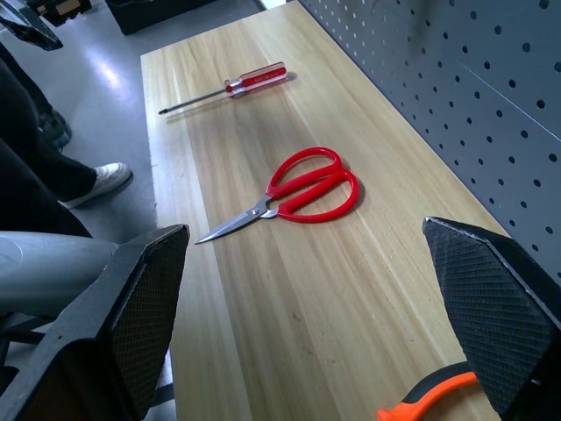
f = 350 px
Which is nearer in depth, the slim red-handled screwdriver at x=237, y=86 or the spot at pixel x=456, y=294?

The spot at pixel x=456, y=294

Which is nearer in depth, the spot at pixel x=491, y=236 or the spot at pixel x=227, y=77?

The spot at pixel x=491, y=236

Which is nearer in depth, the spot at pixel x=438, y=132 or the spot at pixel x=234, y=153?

The spot at pixel x=438, y=132

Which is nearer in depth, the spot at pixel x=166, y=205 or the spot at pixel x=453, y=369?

The spot at pixel x=453, y=369

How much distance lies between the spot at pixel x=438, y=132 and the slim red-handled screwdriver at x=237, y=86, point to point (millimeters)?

264 mm

